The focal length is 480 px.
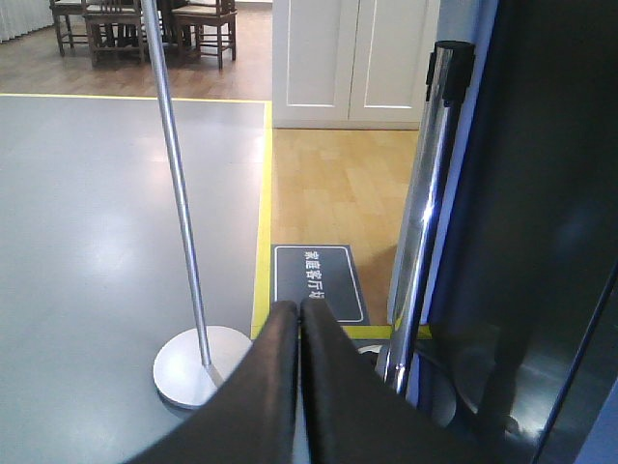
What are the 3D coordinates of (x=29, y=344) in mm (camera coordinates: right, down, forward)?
(-760, 377, 1367)

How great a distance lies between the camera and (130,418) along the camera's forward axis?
3.795 ft

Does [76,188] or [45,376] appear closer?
[45,376]

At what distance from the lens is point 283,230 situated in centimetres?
193.8

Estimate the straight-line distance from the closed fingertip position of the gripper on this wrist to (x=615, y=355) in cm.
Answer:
70.3

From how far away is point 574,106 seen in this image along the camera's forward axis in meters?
0.74

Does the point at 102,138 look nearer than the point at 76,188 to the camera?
No

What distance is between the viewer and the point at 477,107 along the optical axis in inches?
42.62

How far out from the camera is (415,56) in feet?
9.41

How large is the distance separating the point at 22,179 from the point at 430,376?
204.2 centimetres

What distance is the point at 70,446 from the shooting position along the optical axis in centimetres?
109.2

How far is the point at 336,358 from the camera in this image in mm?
87

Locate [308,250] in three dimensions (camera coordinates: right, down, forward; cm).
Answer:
(4.1, 14.8, 180.2)

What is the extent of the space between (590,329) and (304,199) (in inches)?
60.64

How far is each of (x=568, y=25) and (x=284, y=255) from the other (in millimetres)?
1211

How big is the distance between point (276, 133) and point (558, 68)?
7.223 feet

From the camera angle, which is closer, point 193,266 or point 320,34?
point 193,266

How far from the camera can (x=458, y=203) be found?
1.19m

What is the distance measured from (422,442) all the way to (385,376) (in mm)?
1199

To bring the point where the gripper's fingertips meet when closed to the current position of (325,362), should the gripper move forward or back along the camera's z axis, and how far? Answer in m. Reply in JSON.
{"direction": "back", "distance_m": 0.035}

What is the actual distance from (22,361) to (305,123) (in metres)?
2.10

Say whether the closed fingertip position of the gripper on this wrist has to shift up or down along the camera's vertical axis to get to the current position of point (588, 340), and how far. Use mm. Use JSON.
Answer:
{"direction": "down", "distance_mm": 158}

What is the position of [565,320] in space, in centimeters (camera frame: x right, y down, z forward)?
(42.3, 17.2, 76.0)

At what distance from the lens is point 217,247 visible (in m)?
1.81

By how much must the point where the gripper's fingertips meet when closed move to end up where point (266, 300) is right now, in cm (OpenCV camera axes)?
(-10.3, 25.8, 143.2)

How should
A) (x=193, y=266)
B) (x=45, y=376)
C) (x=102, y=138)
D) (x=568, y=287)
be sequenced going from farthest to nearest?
(x=102, y=138), (x=45, y=376), (x=193, y=266), (x=568, y=287)

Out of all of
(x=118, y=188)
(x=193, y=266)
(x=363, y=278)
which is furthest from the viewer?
(x=118, y=188)
